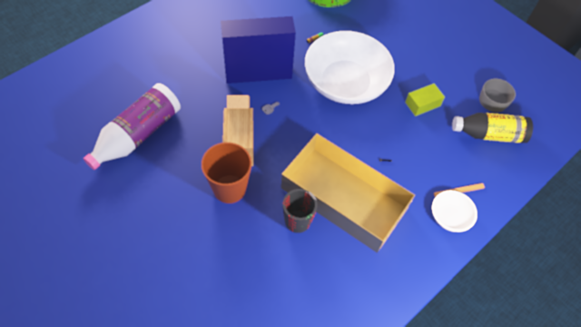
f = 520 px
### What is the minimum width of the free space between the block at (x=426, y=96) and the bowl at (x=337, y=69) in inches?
1.9 in

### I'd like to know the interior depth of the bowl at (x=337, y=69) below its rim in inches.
2.0 in

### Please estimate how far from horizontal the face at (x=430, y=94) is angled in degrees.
0 deg

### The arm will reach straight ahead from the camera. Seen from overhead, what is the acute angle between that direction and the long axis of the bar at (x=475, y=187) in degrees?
73 deg

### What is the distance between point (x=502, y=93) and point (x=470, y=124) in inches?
6.4 in

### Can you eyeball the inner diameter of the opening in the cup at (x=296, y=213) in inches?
2.1 in

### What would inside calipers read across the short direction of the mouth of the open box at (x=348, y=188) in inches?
4.5 in

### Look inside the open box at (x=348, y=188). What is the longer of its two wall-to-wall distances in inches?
8.8 in

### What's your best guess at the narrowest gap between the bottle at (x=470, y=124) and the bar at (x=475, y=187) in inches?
3.9 in

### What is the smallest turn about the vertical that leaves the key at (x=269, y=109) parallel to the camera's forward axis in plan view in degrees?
48 deg

